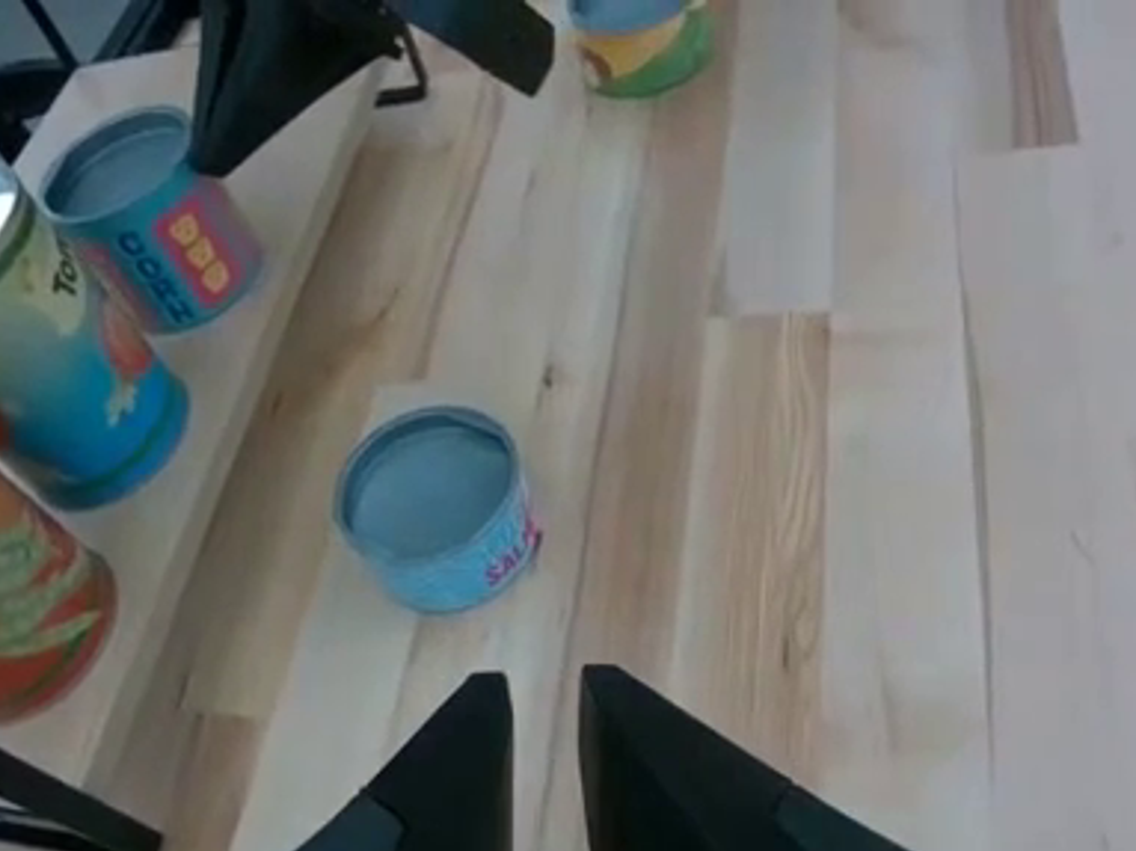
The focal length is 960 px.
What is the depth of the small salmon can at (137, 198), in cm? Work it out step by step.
Physical span ≈ 8.2 cm
Edge pixels: (97, 131), (210, 320)
Span in pixels = √((210 − 97)² + (320 − 131)²) = 220 px
Depth = focal length × physical span ÷ span in pixels = 960 × 8.2 ÷ 220 = 35.8 cm
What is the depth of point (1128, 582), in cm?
27.5
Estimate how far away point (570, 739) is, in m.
0.298
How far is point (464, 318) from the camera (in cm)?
41.1
